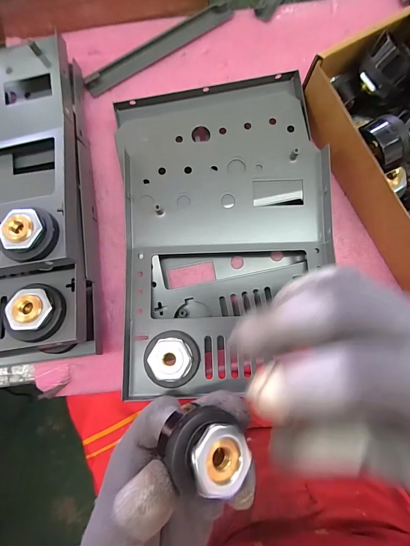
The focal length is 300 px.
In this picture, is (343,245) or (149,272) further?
(343,245)

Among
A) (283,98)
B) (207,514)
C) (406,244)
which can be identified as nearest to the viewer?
(207,514)

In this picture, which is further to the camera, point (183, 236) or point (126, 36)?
point (126, 36)

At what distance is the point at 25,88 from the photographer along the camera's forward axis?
254mm

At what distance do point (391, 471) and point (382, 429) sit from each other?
0.055 feet

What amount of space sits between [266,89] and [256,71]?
3.5cm

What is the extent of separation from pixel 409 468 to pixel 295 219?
0.551ft

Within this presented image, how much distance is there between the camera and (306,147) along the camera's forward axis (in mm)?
234

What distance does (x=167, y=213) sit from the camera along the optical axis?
0.755ft

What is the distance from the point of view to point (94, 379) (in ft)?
0.801

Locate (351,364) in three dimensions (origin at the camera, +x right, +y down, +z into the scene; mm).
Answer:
(47, 30, 95)

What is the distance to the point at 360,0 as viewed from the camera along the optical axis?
27.5 centimetres

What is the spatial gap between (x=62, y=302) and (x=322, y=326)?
16.6cm

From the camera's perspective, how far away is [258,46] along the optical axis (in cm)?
26.8

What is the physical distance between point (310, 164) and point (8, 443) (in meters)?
1.177

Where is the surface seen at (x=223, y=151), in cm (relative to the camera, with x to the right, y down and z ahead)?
(1.5, -9.6, 23.4)

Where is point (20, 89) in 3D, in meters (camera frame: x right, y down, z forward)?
(-0.153, -0.152, 0.252)

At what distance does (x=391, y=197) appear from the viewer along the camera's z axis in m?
0.205

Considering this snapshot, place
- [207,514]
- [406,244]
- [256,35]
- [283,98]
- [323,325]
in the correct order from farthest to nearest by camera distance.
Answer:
[256,35]
[283,98]
[406,244]
[207,514]
[323,325]

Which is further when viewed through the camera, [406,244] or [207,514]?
[406,244]

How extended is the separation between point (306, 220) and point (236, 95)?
0.117 m

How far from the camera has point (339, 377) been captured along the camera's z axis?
3.74 inches

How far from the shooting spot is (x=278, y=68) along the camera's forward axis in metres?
0.264
